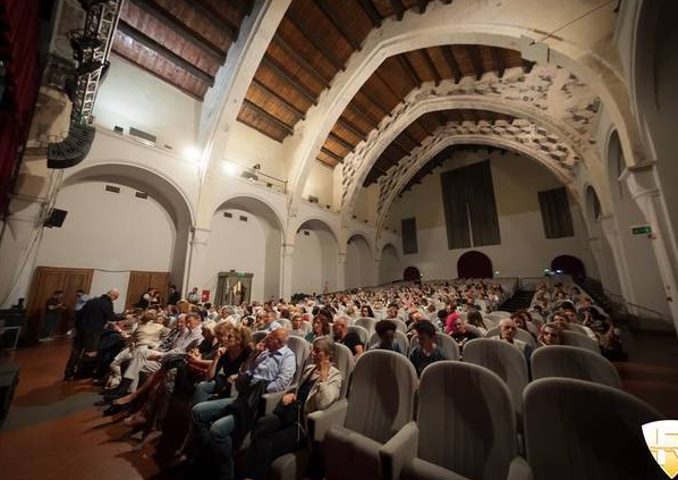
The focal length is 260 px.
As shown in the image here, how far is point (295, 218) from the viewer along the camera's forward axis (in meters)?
11.6

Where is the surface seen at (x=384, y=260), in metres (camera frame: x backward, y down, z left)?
(-21.04, 1.65, -3.72)

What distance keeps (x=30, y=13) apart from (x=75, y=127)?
91.4 inches

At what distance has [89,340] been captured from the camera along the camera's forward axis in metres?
4.09

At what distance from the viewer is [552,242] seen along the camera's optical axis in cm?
1537

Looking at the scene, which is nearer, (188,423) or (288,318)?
(188,423)

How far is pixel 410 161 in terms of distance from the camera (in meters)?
16.6

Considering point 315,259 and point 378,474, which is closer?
point 378,474

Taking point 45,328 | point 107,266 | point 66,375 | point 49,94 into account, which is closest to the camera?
point 66,375

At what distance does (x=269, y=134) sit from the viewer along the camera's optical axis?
1169 cm

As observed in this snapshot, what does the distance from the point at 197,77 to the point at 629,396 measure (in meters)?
11.6

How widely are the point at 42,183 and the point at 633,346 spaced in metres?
12.1

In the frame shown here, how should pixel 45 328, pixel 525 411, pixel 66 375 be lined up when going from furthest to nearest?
pixel 45 328
pixel 66 375
pixel 525 411

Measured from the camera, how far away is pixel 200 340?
3213 millimetres

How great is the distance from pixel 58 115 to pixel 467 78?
1214cm

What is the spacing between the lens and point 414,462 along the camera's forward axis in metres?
1.34

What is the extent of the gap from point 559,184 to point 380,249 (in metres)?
11.2

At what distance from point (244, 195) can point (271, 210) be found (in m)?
1.34

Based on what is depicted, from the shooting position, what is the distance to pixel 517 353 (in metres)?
2.13

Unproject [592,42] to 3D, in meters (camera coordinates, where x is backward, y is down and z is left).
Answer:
(-4.56, -3.49, -4.47)

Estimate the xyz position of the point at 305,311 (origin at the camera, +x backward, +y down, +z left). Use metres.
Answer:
(-6.86, 1.88, 0.88)

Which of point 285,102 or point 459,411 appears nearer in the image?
point 459,411

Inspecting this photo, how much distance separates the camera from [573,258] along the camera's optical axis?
1462 centimetres
